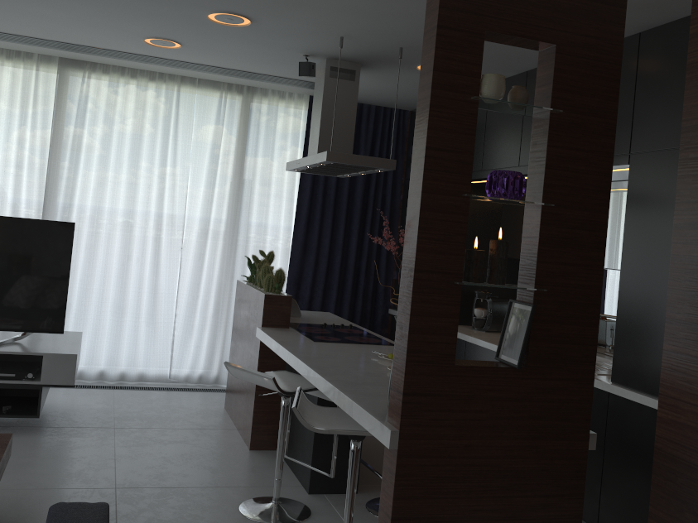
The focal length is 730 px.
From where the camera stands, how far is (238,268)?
6241mm

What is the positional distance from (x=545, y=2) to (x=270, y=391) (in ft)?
9.64

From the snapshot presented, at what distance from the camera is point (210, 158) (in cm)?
610

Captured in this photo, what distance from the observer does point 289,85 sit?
19.3 feet

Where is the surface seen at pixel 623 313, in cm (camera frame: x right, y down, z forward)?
(137, 26, 369)

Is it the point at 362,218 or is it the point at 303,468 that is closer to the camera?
the point at 303,468

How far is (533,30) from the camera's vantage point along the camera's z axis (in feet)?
8.11

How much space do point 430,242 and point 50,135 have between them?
4330 millimetres

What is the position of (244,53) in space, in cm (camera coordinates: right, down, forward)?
(-72, -143, 494)

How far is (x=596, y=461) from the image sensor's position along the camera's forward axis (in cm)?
382

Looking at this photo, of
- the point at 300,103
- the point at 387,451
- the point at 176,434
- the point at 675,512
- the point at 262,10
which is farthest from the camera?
the point at 300,103

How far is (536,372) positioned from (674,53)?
73.8 inches

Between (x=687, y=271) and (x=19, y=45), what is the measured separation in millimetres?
4753

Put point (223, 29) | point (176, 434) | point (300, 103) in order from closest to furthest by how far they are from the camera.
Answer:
1. point (223, 29)
2. point (176, 434)
3. point (300, 103)

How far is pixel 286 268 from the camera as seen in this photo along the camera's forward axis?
249 inches

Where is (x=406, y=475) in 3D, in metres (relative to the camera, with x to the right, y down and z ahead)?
(0.19, 0.69, 2.42)

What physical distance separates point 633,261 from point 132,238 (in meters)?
3.92

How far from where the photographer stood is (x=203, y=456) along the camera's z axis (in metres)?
4.36

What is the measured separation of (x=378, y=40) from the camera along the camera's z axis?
14.1 ft

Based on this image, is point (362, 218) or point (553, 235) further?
point (362, 218)

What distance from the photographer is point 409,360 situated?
2401 mm

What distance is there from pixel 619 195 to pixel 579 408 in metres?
2.26

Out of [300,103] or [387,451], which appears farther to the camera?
[300,103]
